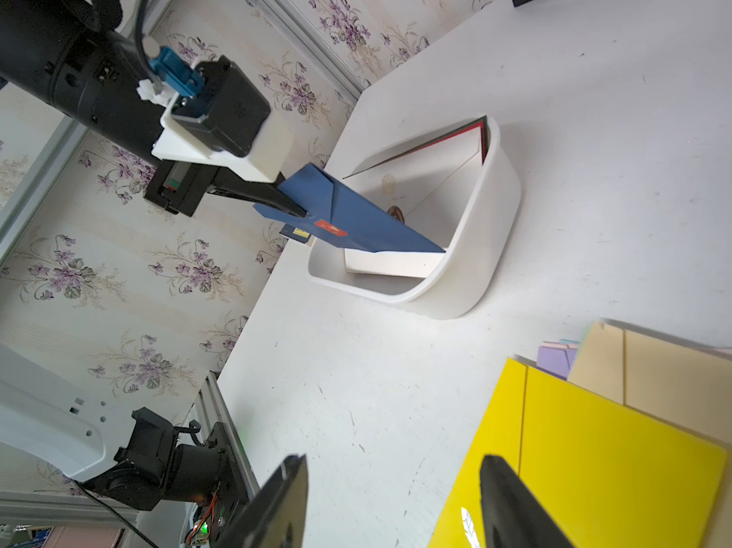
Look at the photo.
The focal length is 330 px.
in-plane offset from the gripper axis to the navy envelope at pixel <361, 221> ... left 2.3 centimetres / up 1.3 centimetres
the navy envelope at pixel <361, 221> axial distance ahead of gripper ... 20.2 centimetres
